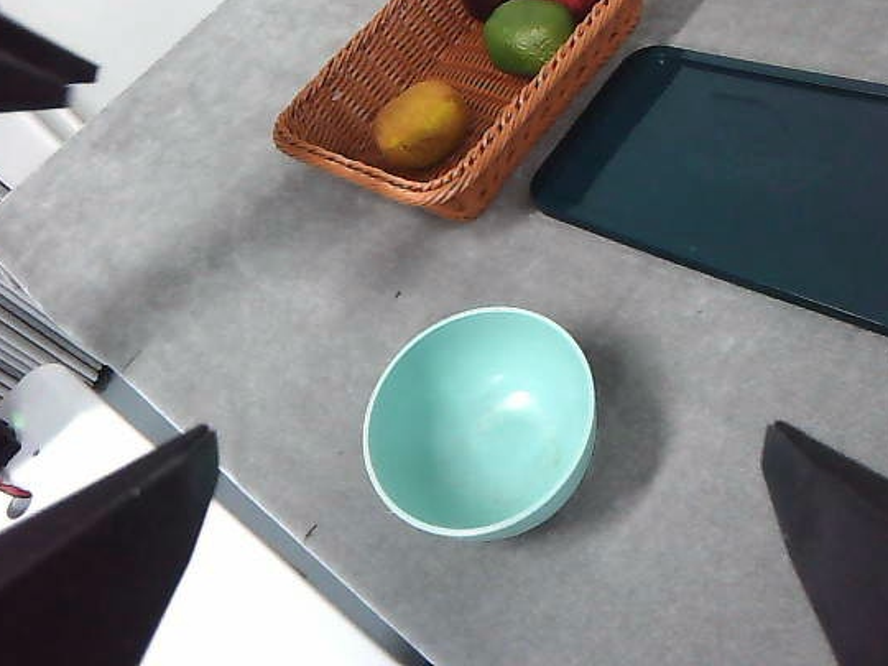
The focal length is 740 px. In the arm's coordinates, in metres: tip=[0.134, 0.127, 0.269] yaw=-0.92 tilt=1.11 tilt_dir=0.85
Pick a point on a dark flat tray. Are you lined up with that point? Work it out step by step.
Dark flat tray: at (781, 188)
Where the gripper would land, going straight down: below the image
Gap right in the image ~ 0.091 m
Gap up in the image ~ 0.269 m
Image right, in the arm's axes = (cos(yaw), sin(yaw)) = (cos(-0.92), sin(-0.92)) = (0.606, -0.796)
Image up, in the arm's axes = (-sin(yaw), cos(yaw)) = (0.796, 0.606)
Move = gap right * image right + gap up * image up = 0.091 * (0.606, -0.796) + 0.269 * (0.796, 0.606) = (0.269, 0.091) m
Goal = tip + move = (0.134, 0.127) + (0.269, 0.091) = (0.403, 0.218) m
Length of the move = sqrt(0.269**2 + 0.091**2) = 0.284 m
Lined up (within 0.02 m)? 0.284 >= 0.02, so no
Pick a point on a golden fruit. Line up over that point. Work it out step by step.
Golden fruit: at (421, 120)
Where the gripper would land, going straight down: below the image
Gap right in the image ~ -0.124 m
Gap up in the image ~ 0.357 m
Image right, in the arm's axes = (cos(yaw), sin(yaw)) = (cos(-0.92), sin(-0.92)) = (0.606, -0.796)
Image up, in the arm's axes = (-sin(yaw), cos(yaw)) = (0.796, 0.606)
Move = gap right * image right + gap up * image up = -0.124 * (0.606, -0.796) + 0.357 * (0.796, 0.606) = (0.209, 0.315) m
Goal = tip + move = (0.134, 0.127) + (0.209, 0.315) = (0.343, 0.442) m
Length of the move = sqrt(0.209**2 + 0.315**2) = 0.378 m
Lined up before the move (within 0.02 m)? 0.378 >= 0.02, so no
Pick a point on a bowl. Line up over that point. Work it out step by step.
Bowl: at (479, 425)
Where the gripper would land, going straight down: below the image
Gap right in the image ~ -0.100 m
Gap up in the image ~ 0.146 m
Image right, in the arm's axes = (cos(yaw), sin(yaw)) = (cos(-0.92), sin(-0.92)) = (0.606, -0.796)
Image up, in the arm's axes = (-sin(yaw), cos(yaw)) = (0.796, 0.606)
Move = gap right * image right + gap up * image up = -0.100 * (0.606, -0.796) + 0.146 * (0.796, 0.606) = (0.056, 0.168) m
Goal = tip + move = (0.134, 0.127) + (0.056, 0.168) = (0.190, 0.295) m
Length of the move = sqrt(0.056**2 + 0.168**2) = 0.177 m
Lined up before the move (within 0.02 m)? 0.177 >= 0.02, so no
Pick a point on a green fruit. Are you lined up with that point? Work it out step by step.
Green fruit: at (528, 35)
Where the gripper would land, going straight down: below the image
Gap right in the image ~ -0.042 m
Gap up in the image ~ 0.410 m
Image right, in the arm's axes = (cos(yaw), sin(yaw)) = (cos(-0.92), sin(-0.92)) = (0.606, -0.796)
Image up, in the arm's axes = (-sin(yaw), cos(yaw)) = (0.796, 0.606)
Move = gap right * image right + gap up * image up = -0.042 * (0.606, -0.796) + 0.410 * (0.796, 0.606) = (0.301, 0.282) m
Goal = tip + move = (0.134, 0.127) + (0.301, 0.282) = (0.435, 0.409) m
Length of the move = sqrt(0.301**2 + 0.282**2) = 0.412 m
Lined up (within 0.02 m)? 0.412 >= 0.02, so no
